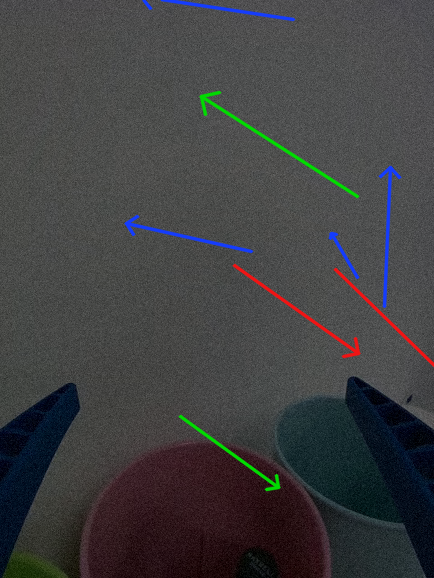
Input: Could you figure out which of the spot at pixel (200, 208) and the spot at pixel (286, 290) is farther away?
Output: the spot at pixel (286, 290)
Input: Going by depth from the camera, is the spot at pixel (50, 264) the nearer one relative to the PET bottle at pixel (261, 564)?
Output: yes
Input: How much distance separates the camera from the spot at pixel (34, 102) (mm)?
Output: about 191 mm
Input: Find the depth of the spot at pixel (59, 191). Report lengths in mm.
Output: about 211 mm
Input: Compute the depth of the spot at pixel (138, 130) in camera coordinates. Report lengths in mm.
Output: about 232 mm
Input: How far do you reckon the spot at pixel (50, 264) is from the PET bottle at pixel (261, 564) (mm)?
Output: about 276 mm
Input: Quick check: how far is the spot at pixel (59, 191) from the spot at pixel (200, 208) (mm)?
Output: about 107 mm
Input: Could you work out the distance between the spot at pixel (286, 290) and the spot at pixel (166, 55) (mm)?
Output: about 242 mm
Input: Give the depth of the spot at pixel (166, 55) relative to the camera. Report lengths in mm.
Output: about 230 mm
